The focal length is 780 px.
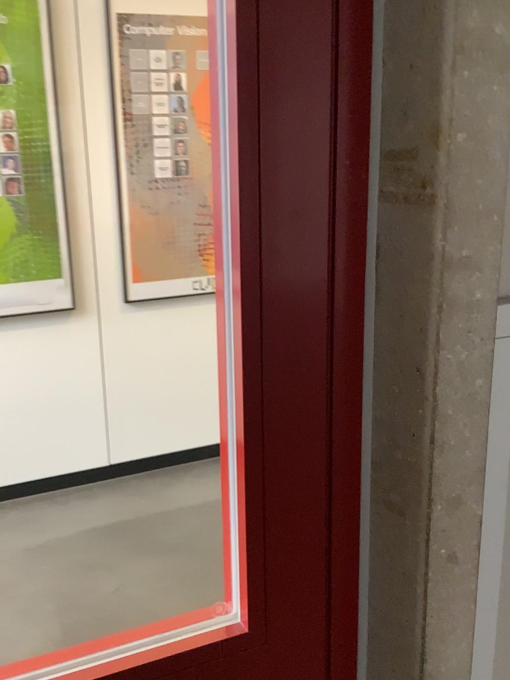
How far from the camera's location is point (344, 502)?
0.82 meters

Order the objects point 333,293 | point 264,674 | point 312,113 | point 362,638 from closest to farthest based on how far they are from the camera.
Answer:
point 312,113
point 333,293
point 264,674
point 362,638

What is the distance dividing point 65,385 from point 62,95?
4.08 feet

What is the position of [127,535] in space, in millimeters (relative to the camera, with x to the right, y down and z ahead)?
(-522, 805, 3195)

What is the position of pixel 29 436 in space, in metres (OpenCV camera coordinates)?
(-1.01, 0.43, 3.46)

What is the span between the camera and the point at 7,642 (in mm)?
2494

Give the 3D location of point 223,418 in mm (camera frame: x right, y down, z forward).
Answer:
(-30, 75, 747)

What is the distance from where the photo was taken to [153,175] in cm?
341

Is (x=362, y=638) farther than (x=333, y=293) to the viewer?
Yes

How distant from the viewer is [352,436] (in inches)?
31.3

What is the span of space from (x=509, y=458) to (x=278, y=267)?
34 centimetres

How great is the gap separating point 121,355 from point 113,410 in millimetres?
266

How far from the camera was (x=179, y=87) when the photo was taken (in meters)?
3.36

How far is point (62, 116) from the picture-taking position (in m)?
3.17

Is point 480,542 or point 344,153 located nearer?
point 344,153

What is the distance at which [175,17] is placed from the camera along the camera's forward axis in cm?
328

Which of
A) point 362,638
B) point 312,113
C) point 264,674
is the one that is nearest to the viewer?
point 312,113

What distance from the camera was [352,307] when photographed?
755 millimetres

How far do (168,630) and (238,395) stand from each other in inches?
10.3

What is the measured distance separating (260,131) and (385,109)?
0.42 ft

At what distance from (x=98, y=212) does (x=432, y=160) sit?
281 centimetres

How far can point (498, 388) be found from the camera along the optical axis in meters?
0.80
